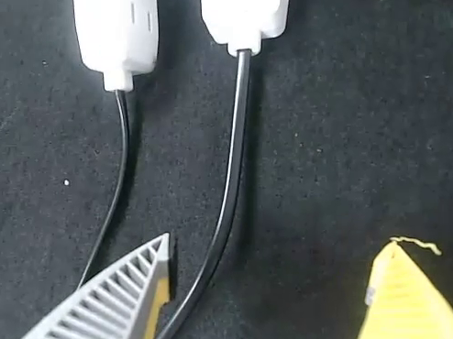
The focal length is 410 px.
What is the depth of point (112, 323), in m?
0.092
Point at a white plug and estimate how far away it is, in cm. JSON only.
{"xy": [245, 0], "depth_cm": 14.8}
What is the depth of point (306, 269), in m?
0.141
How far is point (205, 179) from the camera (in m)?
0.159
